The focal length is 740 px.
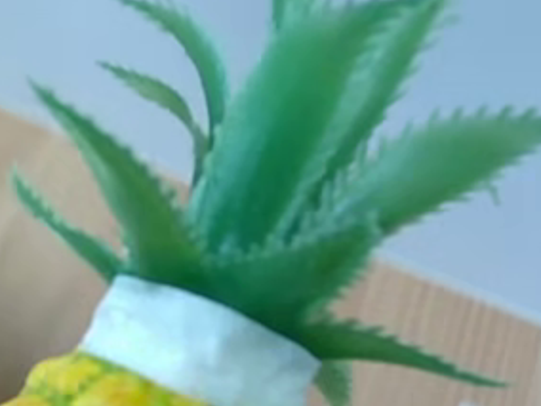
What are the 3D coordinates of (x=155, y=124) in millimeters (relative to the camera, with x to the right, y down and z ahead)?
(-57, -38, 366)

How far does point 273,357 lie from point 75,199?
0.291 m

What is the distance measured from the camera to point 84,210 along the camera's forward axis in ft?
1.194

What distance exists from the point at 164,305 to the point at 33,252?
268 mm

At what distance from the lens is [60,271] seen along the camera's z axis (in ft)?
1.107

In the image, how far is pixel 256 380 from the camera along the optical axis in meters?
0.093

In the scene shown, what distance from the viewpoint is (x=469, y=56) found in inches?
10.62

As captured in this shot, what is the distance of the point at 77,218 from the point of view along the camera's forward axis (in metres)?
0.360

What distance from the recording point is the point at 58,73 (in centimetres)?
36.8

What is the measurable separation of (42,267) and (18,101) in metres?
0.107

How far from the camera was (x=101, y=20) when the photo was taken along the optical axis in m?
0.331

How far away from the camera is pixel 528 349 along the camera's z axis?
1.113ft

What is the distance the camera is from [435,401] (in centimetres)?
31.6

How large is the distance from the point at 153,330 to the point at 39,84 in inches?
12.35

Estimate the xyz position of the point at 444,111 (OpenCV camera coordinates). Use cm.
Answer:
(6.4, -3.3, 29.0)

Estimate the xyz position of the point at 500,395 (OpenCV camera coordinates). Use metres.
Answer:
(0.100, 0.084, 0.322)
